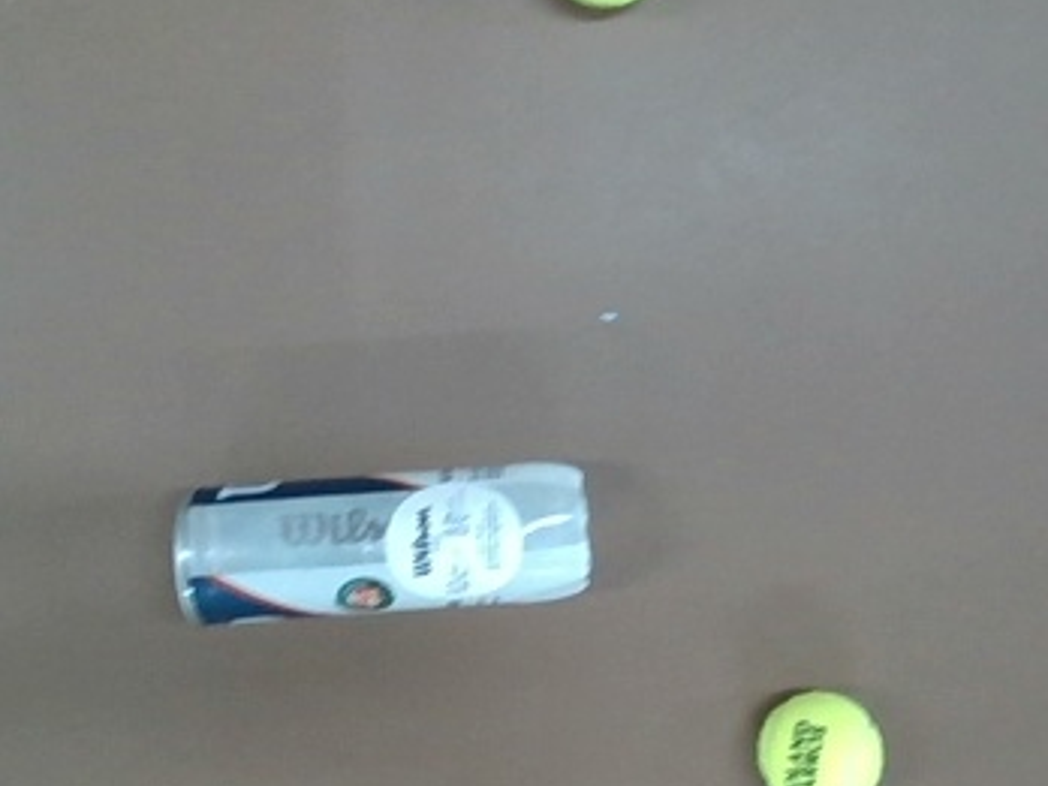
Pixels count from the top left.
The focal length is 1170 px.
Input: Okay, and how long is the can at 396,540?
Output: I'd say 20.9 cm.
Input: Tell me if the can at 396,540 is wider than 3 cm.
Output: yes
Input: From where this photo was taken, how far away is the can at 396,540?
Output: 60.2 cm or so.
